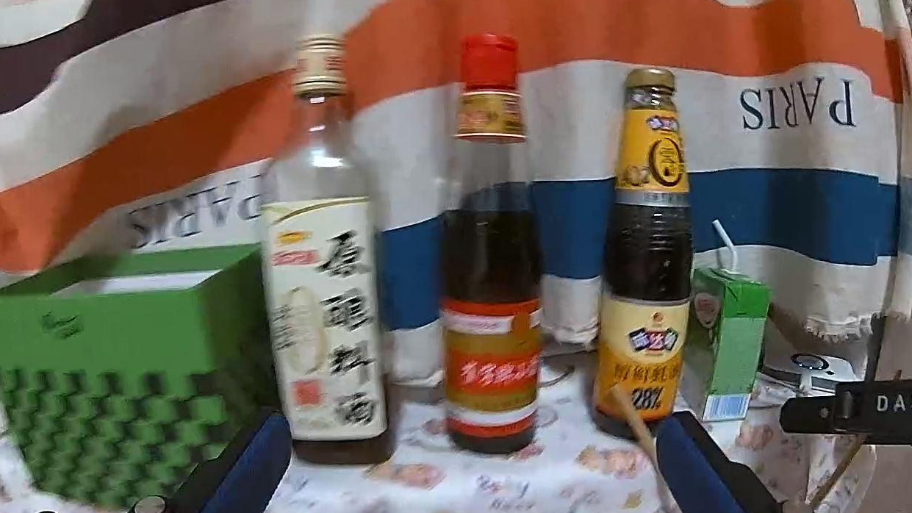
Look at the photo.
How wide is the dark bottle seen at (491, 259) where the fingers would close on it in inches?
2.2 inches.

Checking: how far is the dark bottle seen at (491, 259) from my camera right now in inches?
10.1 inches.

